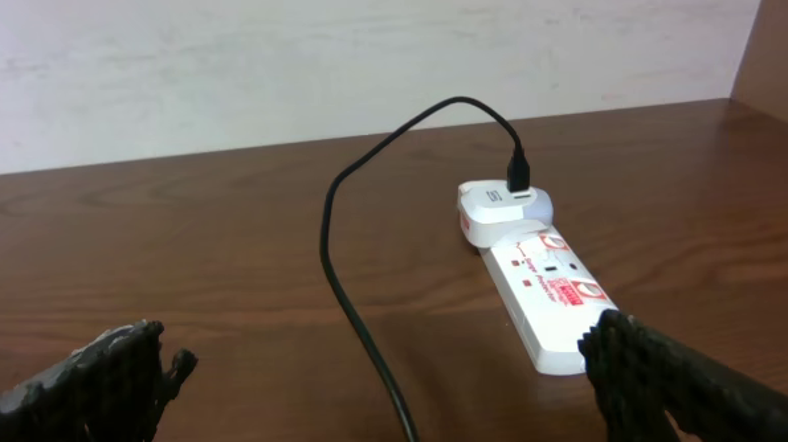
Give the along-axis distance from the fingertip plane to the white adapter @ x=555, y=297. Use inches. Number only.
6.6

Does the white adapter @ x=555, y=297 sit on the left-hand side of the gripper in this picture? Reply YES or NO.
NO

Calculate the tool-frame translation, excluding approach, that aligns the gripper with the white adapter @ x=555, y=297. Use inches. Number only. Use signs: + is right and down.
[5.1, 4.3]

